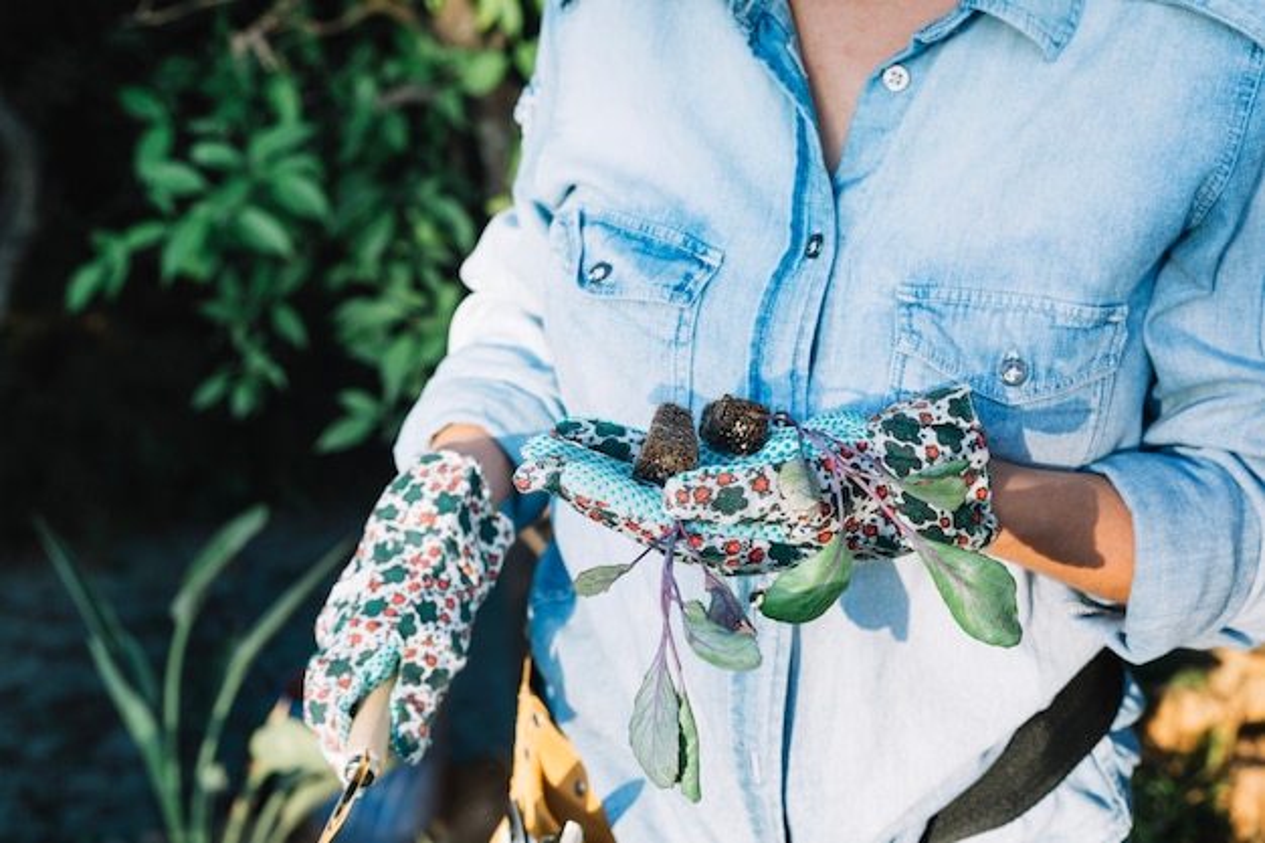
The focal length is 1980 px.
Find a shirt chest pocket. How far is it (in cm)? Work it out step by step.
Position in the image: (1017, 364)
Edge pixels: (900, 316), (1106, 403)
Size in the image = √((1106 - 900)² + (403 - 316)²) = 224 px
Real size ≈ 12.1 cm
Depth = focal length · real size / size in the image = 1980 · 12.1 / 224 = 107.0 cm
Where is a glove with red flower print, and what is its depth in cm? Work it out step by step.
Position in the image: (783, 484)
Edge pixels: (520, 488), (985, 480)
Size in the image = √((985 - 520)² + (488 - 480)²) = 465 px
Real size ≈ 23.5 cm
Depth = focal length · real size / size in the image = 1980 · 23.5 / 465 = 100.1 cm
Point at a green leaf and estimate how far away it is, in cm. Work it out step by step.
Position in the image: (657, 726)
Edge pixels: (655, 660), (659, 785)
Size in the image = √((659 - 655)² + (785 - 660)²) = 125 px
Real size ≈ 6.1 cm
Depth = focal length · real size / size in the image = 1980 · 6.1 / 125 = 96.6 cm
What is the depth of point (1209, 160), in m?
1.032
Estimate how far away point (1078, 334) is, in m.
1.069
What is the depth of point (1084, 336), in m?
1.070
